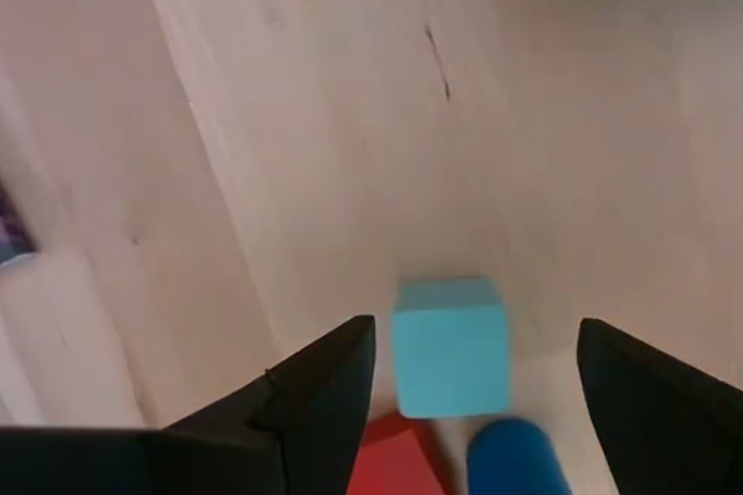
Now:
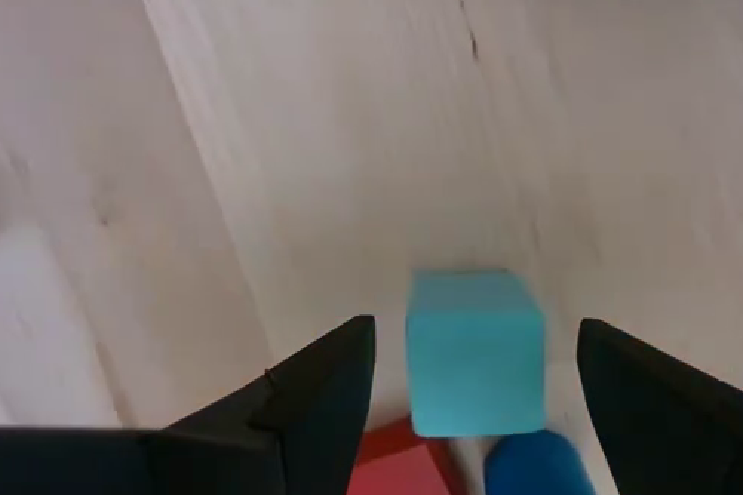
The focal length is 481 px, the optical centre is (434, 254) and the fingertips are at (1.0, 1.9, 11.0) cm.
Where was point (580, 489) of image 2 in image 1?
[552, 474]
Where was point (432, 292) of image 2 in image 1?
[415, 295]
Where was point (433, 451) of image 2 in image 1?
[419, 435]
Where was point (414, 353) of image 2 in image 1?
[399, 347]
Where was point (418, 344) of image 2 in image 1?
[403, 339]
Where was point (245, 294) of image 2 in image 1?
[254, 300]
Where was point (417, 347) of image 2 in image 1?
[402, 342]
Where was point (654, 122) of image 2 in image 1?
[599, 148]
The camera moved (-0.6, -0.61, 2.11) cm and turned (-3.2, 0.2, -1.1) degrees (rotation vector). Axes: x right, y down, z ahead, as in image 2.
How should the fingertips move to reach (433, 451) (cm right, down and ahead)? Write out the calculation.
Match in image 1: (419, 435)
Lens distortion: small
With the camera's turn undone = (419, 435) rotated by (3.2, -0.2, 1.1) degrees = (414, 405)
Shift in y = 405 − 451 = -46 px
Pixels from centre = 405 − 254 = 151 px
Depth = (focal length × move down − pixels from centre × move ahead) / shift = (481 × (-0.61) − 151 × 2.11) / (-46) = (-293.41 − 318.61) / (-46) = -612.02 / (-46) = 13.3 cm
Right of the camera = (x − centre x) × depth / focal length = (433 − 434) × 13.3 / 481 = 0.0 cm
Down from the camera = (y − centre y) × depth / focal length = (451 − 254) × 13.3 / 481 = 5.4 cm
Offset = (right, down, depth) − fingertips = (0.0, 5.4, 13.3) − (1.0, 1.9, 11.0) = (-1.0, 3.5, 2.3) cm
Between the fingers? no
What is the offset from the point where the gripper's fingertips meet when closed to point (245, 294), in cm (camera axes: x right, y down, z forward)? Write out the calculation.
Match in image 1: (254, 300)
Lens distortion: small
With the camera's turn undone = (254, 300) rotated by (3.2, -0.2, 1.1) degrees = (252, 270)
Shift in y = 270 − 294 = -24 px
Pixels from centre = 270 − 254 = 16 px
Depth = (focal length × move down − pixels from centre × move ahead) / shift = (481 × (-0.61) − 16 × 2.11) / (-24) = (-293.41 − 33.76) / (-24) = -327.17 / (-24) = 13.6 cm
Right of the camera = (x − centre x) × depth / focal length = (245 − 434) × 13.6 / 481 = -5.3 cm
Down from the camera = (y − centre y) × depth / focal length = (294 − 254) × 13.6 / 481 = 1.1 cm
Offset = (right, down, depth) − fingertips = (-5.3, 1.1, 13.6) − (1.0, 1.9, 11.0) = (-6.3, -0.8, 2.6) cm
Between the fingers? no
